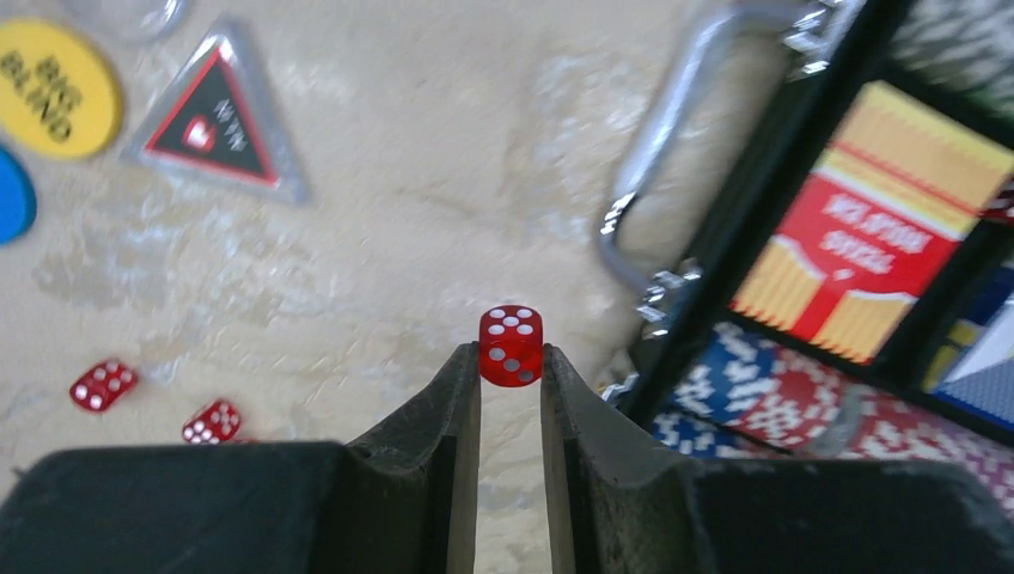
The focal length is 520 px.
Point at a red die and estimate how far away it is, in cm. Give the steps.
Position in the image: (512, 322)
Edge pixels: (510, 305), (510, 386)
Size in pixels = 386 - 305 = 81 px
Real size ≈ 2.3 cm
Distance from the camera = focal length × real size / size in pixels = 520 × 2.3 / 81 = 14.8 cm
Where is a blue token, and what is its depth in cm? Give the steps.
Position in the image: (730, 382)
Edge pixels: (706, 417), (759, 336)
Size in pixels = √((759 - 706)² + (417 - 336)²) = 97 px
Real size ≈ 3.8 cm
Distance from the camera = focal length × real size / size in pixels = 520 × 3.8 / 97 = 20.4 cm
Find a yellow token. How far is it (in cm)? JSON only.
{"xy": [61, 102], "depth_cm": 20.0}
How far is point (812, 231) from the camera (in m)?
0.191
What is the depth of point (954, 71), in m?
0.163
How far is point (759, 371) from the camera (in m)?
0.194
